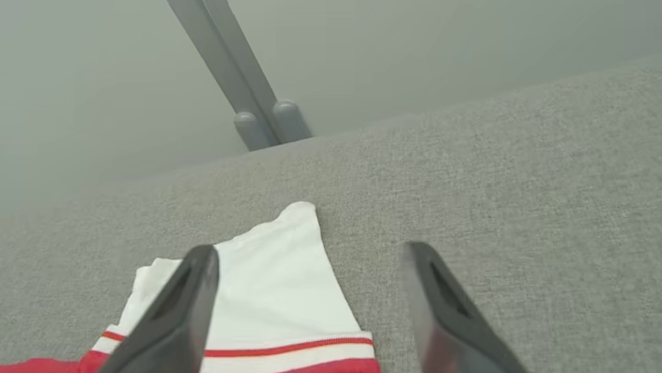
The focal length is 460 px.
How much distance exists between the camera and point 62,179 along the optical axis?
86.5 cm

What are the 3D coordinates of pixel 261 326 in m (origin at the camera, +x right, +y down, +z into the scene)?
(-0.036, 0.073, 0.237)

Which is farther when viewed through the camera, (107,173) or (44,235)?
(107,173)

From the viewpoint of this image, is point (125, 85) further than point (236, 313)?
Yes

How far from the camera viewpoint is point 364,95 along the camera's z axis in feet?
2.189

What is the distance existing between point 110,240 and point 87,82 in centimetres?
43.9

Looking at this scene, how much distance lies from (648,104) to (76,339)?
385 millimetres

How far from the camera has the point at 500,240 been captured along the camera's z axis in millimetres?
242

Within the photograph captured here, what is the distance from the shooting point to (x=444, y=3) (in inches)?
22.37

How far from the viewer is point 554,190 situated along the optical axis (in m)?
0.257

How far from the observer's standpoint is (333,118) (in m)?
0.702

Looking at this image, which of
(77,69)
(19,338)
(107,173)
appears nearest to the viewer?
(19,338)

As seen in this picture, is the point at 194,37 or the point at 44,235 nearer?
the point at 44,235

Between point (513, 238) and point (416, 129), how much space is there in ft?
0.446

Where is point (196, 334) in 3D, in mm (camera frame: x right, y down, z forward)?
(-26, 29, 87)

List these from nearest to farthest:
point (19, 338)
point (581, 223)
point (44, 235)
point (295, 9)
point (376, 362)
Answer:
point (376, 362), point (581, 223), point (19, 338), point (44, 235), point (295, 9)

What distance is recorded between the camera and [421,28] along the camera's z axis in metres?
0.592

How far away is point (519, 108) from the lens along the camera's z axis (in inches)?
13.00

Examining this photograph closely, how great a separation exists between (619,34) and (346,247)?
492mm

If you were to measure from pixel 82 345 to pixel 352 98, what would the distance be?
0.492 meters

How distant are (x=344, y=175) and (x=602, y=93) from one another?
17.3 centimetres

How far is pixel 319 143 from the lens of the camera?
0.385 metres

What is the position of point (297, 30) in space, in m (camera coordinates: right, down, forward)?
(-0.044, -0.200, 0.610)
